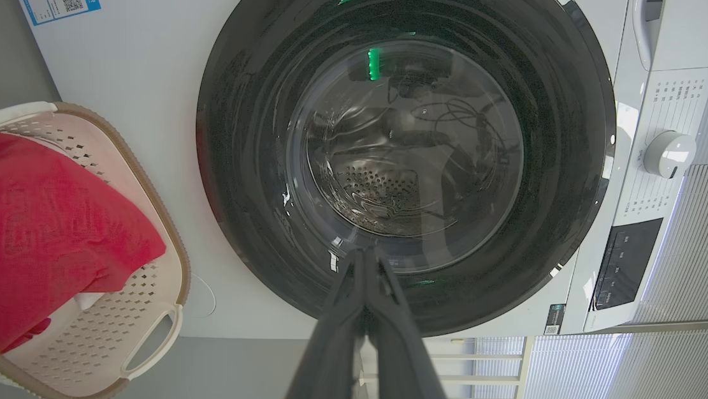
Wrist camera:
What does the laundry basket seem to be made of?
It seems to be made of plastic.
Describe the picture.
A front-loading washing machine with a dark round door is seen sideways, next to a pale basket holding red fabric, with a dark gripper at the edge.
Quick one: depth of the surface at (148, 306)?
roughly 42.1 cm
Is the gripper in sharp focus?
No, the gripper's dark fingers look blurry.
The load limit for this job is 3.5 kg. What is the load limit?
3.5 kg
